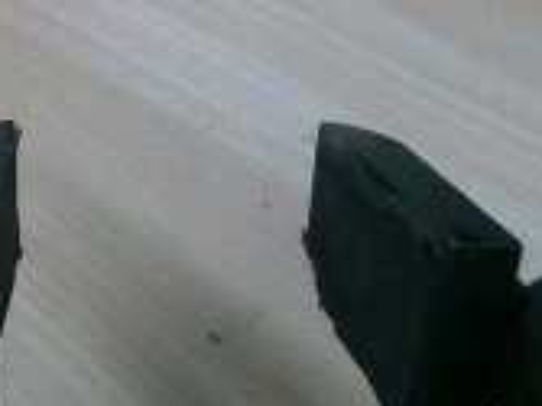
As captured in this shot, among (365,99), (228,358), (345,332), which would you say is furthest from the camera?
(365,99)

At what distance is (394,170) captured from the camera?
0.087 meters

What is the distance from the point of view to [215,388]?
129 millimetres

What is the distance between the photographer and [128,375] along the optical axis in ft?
0.425

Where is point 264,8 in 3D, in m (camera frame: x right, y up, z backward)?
(-0.002, 0.045, -0.165)

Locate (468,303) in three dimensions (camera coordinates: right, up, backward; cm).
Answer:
(1.8, -0.9, -7.6)

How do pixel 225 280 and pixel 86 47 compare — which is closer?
pixel 225 280

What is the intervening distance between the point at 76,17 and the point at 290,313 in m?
0.087

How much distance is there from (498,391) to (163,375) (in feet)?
0.218

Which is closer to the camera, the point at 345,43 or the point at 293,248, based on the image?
the point at 293,248

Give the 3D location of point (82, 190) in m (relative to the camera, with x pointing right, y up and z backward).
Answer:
(-0.039, 0.002, -0.145)

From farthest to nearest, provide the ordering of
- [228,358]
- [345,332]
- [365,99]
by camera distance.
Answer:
1. [365,99]
2. [228,358]
3. [345,332]

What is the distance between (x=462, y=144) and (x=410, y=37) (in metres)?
0.028

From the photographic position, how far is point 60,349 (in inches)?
5.15

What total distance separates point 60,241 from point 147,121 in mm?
33

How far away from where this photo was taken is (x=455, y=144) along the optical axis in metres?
0.150

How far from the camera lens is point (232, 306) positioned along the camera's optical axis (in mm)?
135

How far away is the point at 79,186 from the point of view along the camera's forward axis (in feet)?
0.476

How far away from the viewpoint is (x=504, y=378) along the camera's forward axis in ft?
0.257

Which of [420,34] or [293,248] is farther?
[420,34]

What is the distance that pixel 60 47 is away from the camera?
0.528 feet

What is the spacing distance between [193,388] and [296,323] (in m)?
0.022
